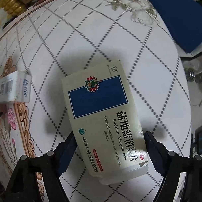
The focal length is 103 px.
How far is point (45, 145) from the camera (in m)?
0.14
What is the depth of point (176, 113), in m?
0.13
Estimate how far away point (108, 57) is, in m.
0.14
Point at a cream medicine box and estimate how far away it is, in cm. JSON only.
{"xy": [101, 112], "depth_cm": 9.4}
